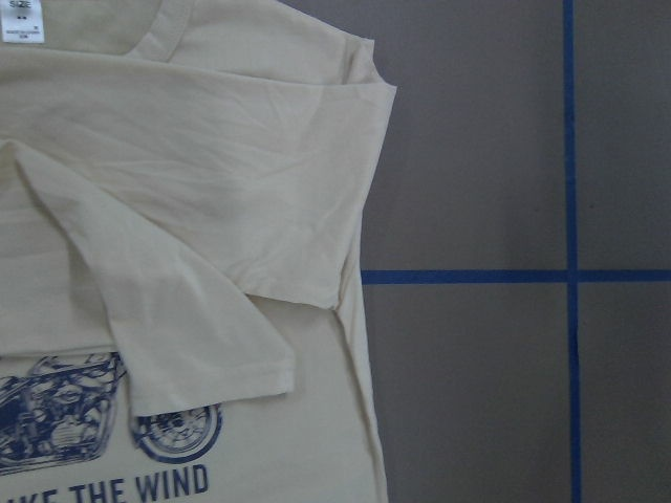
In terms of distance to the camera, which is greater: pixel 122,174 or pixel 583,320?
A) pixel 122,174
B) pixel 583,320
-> B)
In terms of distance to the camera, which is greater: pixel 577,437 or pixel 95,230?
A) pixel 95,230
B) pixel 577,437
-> B)
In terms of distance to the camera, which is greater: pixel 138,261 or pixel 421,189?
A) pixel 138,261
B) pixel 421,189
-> B)
